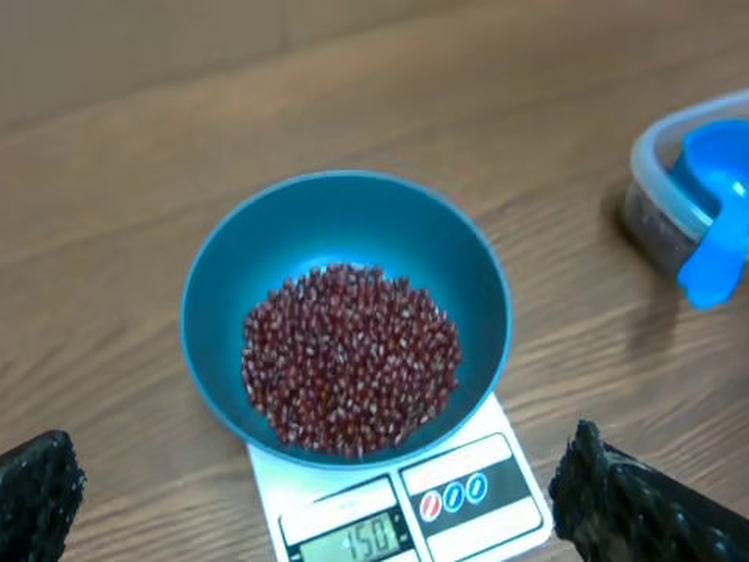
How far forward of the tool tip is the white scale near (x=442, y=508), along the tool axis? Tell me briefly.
About 130 millimetres, forward only.
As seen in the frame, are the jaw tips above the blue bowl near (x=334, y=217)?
Nope.
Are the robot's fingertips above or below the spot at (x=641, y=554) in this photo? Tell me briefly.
The robot's fingertips appear above the spot at (x=641, y=554) in the photo.
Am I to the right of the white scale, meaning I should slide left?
Nope.
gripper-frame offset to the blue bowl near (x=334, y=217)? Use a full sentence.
The gripper should go 4 millimetres to the right, 33 millimetres down and 237 millimetres forward.
